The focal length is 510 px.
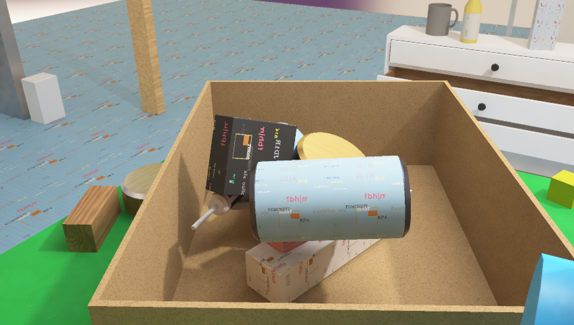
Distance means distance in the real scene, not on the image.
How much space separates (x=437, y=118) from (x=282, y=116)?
19.9 centimetres

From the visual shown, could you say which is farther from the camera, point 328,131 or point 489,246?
point 328,131

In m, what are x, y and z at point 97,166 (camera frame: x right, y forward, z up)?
(-0.844, 2.272, -0.017)

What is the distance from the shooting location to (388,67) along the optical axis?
2.106 metres

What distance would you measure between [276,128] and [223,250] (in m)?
0.141

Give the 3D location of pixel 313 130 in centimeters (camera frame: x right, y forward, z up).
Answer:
(3.4, 66.8, 4.2)

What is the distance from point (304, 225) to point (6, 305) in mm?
290

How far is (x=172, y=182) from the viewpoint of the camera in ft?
1.508

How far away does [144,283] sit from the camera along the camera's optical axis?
38.1 cm

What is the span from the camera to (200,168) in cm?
58.1

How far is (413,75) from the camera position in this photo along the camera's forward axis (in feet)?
6.919

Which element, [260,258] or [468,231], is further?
[468,231]

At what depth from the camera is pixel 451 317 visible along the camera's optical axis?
287 millimetres

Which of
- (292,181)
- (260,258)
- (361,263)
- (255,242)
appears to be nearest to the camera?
(292,181)

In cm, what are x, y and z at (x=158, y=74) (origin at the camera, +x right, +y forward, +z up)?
(-68.6, 271.8, 46.6)

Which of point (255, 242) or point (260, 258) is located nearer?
point (260, 258)

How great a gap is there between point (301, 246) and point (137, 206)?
21.2 centimetres

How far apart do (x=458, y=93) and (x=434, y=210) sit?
4.502 feet

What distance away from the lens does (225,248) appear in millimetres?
530

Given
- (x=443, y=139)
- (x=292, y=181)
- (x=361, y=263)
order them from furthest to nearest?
(x=443, y=139) > (x=361, y=263) > (x=292, y=181)

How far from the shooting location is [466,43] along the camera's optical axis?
6.265ft

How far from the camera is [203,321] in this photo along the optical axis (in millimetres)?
295

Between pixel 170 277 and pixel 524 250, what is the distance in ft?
0.973
